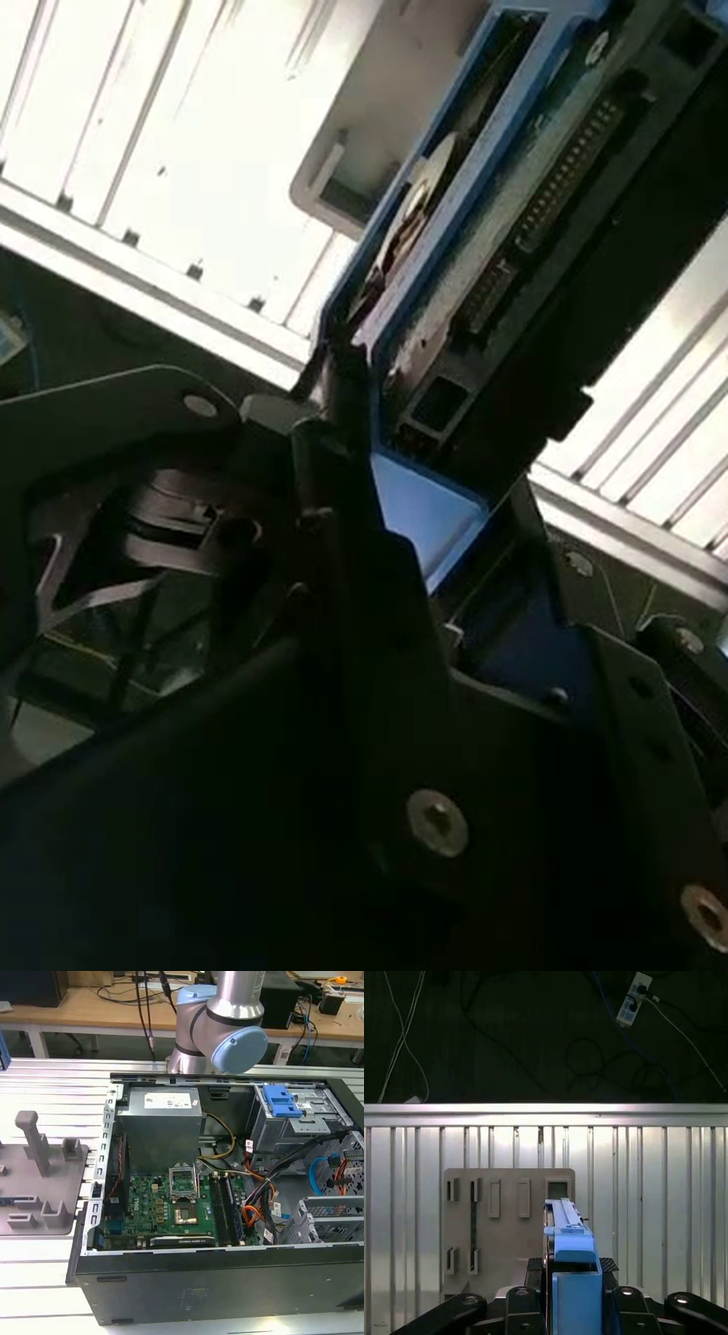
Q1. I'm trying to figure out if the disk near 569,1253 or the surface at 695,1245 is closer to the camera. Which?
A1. the disk near 569,1253

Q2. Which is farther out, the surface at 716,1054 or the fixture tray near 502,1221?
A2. the surface at 716,1054

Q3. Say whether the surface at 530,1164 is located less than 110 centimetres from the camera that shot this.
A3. yes

